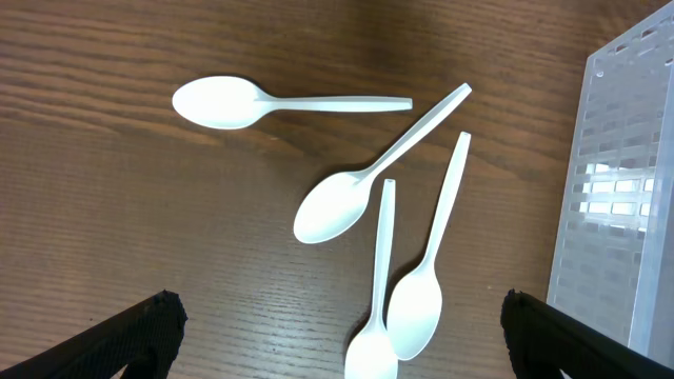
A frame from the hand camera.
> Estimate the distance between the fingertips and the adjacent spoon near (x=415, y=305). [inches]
About 6.6 in straight-line.
